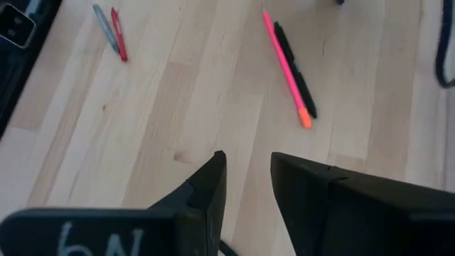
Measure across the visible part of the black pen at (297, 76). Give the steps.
Real size ≈ 14.6 cm
Edges: (275, 21), (315, 117)
Size in the image = √((315 − 275)² + (117 − 21)²) = 104 px
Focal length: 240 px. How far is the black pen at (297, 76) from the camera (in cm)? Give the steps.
Distance = focal length × real size ÷ size in the image = 240 × 14.6 ÷ 104 = 33.7 cm
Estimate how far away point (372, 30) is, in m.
0.325
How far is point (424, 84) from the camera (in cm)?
30.7
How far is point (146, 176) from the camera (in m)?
0.292
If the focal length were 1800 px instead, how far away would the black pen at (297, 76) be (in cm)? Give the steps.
Distance = focal length × real size ÷ size in the image = 1800 × 14.6 ÷ 104 = 252.7 cm
